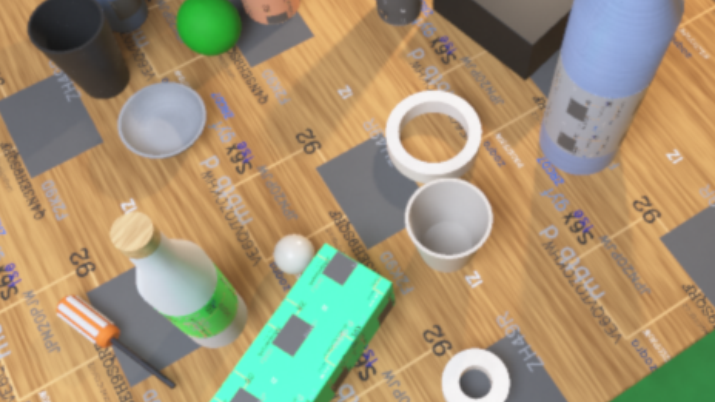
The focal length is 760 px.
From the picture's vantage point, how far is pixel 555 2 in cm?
80.5

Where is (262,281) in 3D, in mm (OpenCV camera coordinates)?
(-94, 81, 779)

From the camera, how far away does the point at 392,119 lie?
2.675 ft

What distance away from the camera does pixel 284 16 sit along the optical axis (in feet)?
2.940

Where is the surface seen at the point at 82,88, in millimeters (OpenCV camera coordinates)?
(-297, -122, 868)

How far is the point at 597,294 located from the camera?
2.427ft

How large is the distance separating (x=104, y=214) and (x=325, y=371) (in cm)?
31.4

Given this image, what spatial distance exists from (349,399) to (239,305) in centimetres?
13.7

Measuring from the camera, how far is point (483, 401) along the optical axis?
690mm

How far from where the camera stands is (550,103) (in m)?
0.738

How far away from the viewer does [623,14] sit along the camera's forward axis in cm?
57.1

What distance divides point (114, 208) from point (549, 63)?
50.1 cm

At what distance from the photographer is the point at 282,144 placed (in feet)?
2.763

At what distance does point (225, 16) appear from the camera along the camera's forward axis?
84.7cm

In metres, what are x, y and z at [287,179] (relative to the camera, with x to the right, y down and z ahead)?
(-0.074, -0.023, 0.824)
